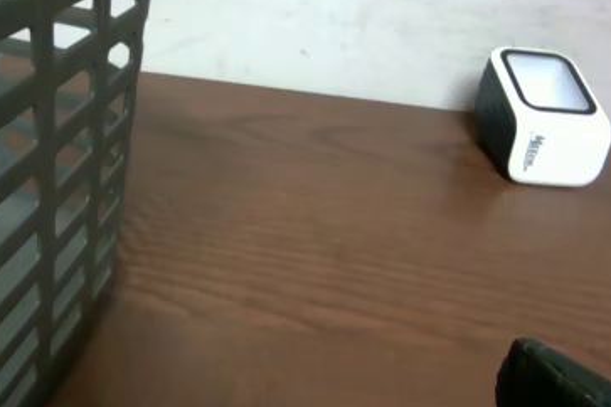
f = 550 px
width of the white barcode scanner at (544, 132) in scene (centimetres): 11.7
